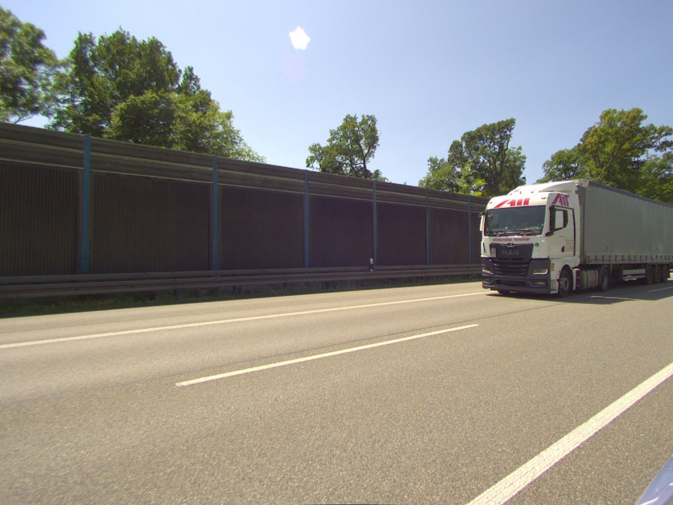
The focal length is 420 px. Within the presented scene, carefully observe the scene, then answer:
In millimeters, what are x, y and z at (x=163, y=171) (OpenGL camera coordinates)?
(-5814, 2631, -14301)

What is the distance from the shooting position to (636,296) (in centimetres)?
1355

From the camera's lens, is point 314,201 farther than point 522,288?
Yes

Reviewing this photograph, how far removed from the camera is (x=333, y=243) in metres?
18.6

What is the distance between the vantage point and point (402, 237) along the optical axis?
843 inches

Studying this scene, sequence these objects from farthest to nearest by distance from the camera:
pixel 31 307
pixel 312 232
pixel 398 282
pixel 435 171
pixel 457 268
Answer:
pixel 435 171
pixel 457 268
pixel 398 282
pixel 312 232
pixel 31 307

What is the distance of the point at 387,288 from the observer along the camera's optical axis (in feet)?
55.8

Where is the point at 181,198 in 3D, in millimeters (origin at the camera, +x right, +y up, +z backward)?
(-5326, 1784, -14578)

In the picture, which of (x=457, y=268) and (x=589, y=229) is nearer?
(x=589, y=229)

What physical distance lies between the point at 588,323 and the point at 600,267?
8931 millimetres

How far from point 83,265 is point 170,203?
3174 mm

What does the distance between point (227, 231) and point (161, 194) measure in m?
2.57

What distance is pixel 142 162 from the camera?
547 inches

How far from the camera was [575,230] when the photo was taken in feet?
46.0

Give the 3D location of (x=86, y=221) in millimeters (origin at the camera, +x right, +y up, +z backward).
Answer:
(-7496, 891, -12831)

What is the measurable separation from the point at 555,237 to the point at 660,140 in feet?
206

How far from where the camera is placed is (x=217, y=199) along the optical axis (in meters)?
15.4

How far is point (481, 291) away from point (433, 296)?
3.08 m

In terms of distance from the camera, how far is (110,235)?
13171mm

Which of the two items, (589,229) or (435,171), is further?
(435,171)

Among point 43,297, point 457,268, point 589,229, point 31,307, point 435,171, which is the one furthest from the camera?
point 435,171

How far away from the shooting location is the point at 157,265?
1399 cm

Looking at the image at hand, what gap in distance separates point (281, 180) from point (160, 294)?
21.5 feet
